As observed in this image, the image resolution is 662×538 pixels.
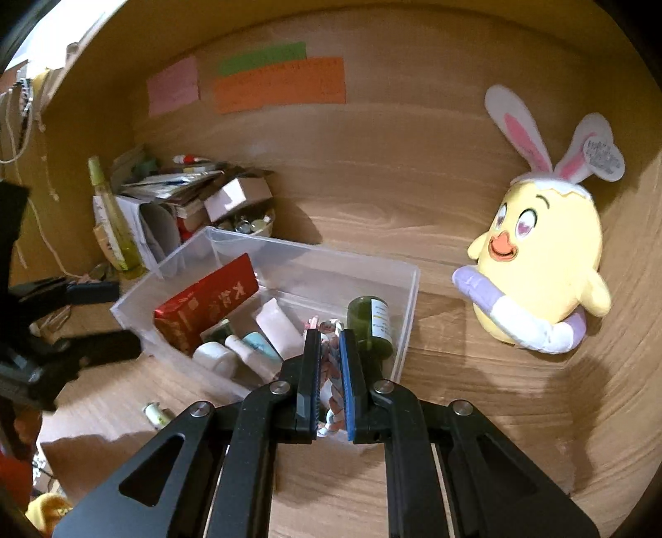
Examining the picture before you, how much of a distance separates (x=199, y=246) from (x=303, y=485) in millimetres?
278

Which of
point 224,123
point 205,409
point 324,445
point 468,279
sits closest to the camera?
point 205,409

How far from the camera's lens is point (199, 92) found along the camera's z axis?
29.5 cm

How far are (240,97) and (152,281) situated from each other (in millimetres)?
278

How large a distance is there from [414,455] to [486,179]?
316mm

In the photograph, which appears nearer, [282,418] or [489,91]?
[282,418]

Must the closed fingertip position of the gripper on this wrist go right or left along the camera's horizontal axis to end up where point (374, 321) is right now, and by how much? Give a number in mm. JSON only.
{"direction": "right", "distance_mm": 40}

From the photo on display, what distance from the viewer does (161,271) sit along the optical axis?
238 millimetres

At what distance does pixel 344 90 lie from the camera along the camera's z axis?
250 millimetres

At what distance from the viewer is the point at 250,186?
1.061 feet

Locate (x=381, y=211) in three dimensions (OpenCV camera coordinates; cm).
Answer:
(7.6, -8.7, 33.5)

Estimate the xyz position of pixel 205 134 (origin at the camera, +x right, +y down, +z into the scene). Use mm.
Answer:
(-197, -231, 341)

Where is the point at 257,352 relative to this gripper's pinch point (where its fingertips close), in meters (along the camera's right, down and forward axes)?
(-0.062, 0.033, 0.087)

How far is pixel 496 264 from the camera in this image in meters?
0.199

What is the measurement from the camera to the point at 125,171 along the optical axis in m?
0.339

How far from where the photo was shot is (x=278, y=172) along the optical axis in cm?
34.8

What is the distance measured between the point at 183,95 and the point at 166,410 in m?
0.459

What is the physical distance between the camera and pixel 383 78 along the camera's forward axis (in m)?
0.226

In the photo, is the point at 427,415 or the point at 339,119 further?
the point at 339,119

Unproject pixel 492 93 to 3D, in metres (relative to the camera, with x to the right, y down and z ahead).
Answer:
(0.182, -0.198, 0.180)

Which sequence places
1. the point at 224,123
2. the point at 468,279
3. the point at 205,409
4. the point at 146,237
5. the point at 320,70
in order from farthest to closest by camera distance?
the point at 224,123 > the point at 146,237 > the point at 320,70 > the point at 468,279 > the point at 205,409

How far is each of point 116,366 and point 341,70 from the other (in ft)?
1.474

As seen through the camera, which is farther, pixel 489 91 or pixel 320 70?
pixel 320 70

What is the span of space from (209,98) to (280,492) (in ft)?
1.608

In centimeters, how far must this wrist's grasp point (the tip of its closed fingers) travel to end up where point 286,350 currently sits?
11.1

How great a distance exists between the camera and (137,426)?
0.165 meters

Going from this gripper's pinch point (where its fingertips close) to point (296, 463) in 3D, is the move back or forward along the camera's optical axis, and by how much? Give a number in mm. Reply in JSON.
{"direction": "forward", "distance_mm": 28}
